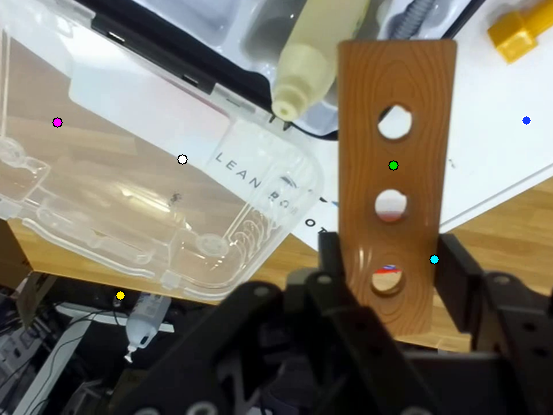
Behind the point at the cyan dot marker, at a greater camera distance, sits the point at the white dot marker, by 225 mm.
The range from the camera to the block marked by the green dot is 149 mm.
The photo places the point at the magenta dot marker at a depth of 382 mm.
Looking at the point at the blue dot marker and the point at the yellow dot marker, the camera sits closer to the point at the blue dot marker.
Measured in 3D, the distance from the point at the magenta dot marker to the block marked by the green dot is 332 mm.
